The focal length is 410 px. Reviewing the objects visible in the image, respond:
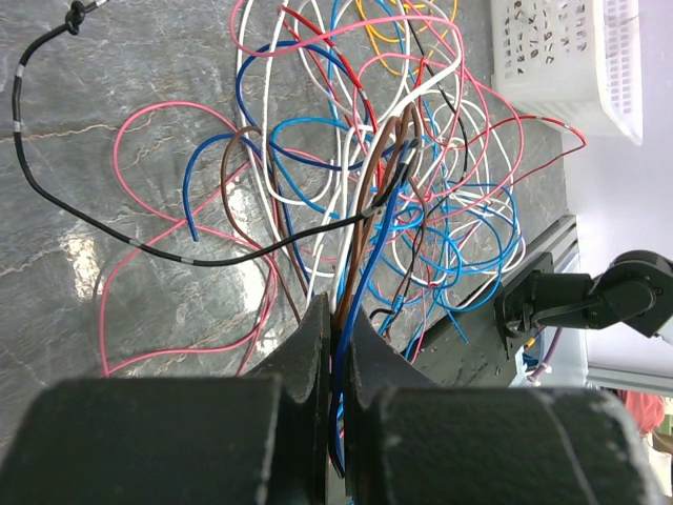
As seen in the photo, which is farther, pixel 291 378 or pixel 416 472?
pixel 291 378

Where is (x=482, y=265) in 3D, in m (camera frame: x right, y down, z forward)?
(0.135, 0.011, 0.399)

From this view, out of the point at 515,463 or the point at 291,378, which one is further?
the point at 291,378

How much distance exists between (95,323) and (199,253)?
0.047 metres

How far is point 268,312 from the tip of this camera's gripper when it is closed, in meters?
0.062

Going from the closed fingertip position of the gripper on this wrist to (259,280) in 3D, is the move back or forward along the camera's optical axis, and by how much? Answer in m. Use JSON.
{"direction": "forward", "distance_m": 0.047}

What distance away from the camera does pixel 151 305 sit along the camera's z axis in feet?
0.515

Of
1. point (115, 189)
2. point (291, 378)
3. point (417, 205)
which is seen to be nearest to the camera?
point (291, 378)

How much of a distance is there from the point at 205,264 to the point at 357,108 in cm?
13.8

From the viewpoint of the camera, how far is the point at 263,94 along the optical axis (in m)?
0.200

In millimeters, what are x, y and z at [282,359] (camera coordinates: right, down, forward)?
(-13, 22, 88)

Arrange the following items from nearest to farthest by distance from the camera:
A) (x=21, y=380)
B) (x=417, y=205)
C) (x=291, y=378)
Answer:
(x=291, y=378), (x=21, y=380), (x=417, y=205)

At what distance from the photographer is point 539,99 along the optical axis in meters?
0.403

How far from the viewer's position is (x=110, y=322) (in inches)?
5.74

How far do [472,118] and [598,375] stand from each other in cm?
61.5

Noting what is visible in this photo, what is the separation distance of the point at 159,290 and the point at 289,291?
0.068 m

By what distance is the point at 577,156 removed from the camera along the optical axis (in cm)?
68.6

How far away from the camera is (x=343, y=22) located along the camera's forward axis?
0.805 feet

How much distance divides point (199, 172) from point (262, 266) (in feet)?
0.172

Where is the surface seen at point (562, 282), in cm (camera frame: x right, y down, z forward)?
(24.2, 3.1, 45.1)

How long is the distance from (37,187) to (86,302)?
0.132ft

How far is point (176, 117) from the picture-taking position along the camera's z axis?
0.544ft

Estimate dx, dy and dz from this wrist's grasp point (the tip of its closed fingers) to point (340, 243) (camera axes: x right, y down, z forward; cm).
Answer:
(0.0, -2.5, 9.4)

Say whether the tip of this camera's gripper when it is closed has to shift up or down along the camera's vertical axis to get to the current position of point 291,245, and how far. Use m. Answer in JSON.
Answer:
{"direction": "up", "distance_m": 0.023}

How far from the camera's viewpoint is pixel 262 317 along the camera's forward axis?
19.7cm

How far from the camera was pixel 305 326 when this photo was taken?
0.110 meters

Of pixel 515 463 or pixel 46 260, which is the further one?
pixel 46 260
